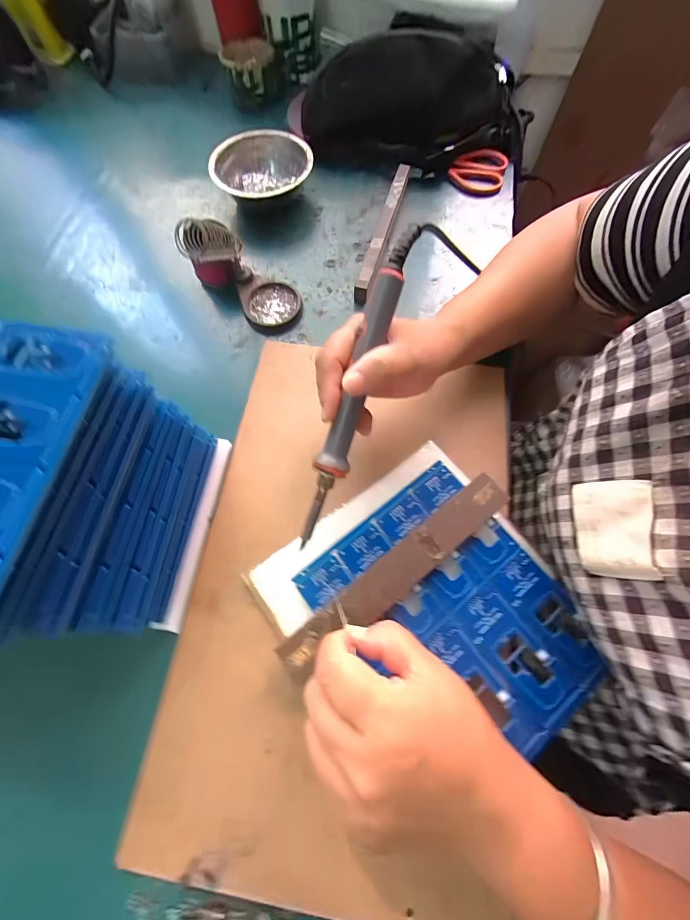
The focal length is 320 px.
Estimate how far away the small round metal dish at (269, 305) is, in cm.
37.5
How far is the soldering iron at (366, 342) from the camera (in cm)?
22.1
